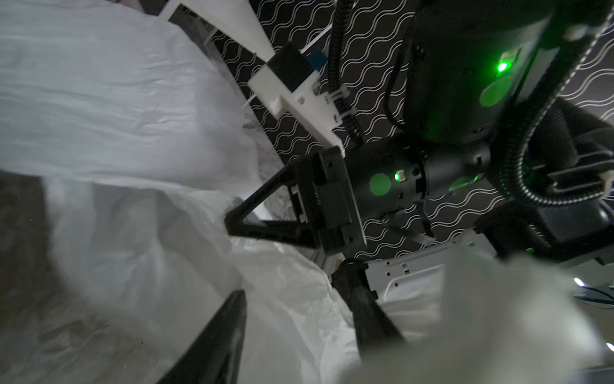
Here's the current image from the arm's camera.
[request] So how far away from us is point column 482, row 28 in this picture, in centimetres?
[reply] 9.6 cm.
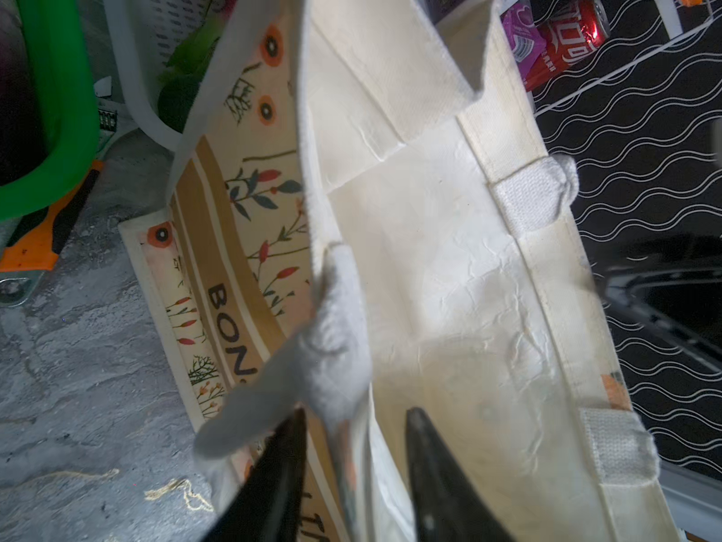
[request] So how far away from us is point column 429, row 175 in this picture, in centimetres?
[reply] 18.6 cm.
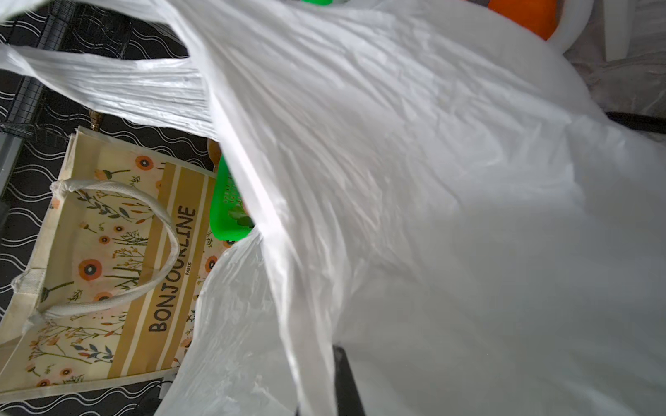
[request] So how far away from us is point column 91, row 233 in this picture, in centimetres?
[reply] 41.1 cm.
